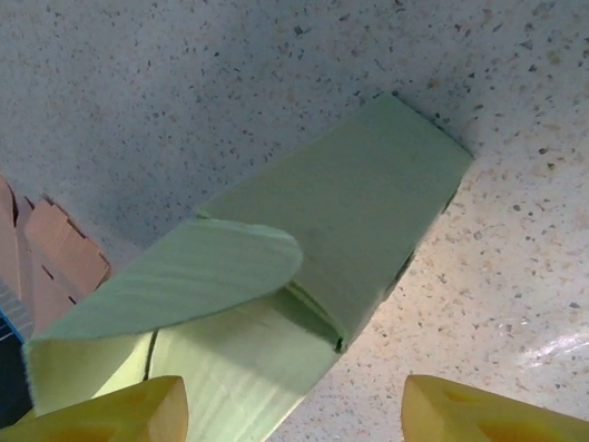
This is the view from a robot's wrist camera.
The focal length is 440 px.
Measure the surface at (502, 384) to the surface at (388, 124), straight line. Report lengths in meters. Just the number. 0.122
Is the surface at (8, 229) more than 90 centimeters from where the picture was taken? nope
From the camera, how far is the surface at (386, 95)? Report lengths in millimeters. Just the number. 162
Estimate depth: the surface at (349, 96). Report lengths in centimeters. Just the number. 17.3
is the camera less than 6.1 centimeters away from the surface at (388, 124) nope
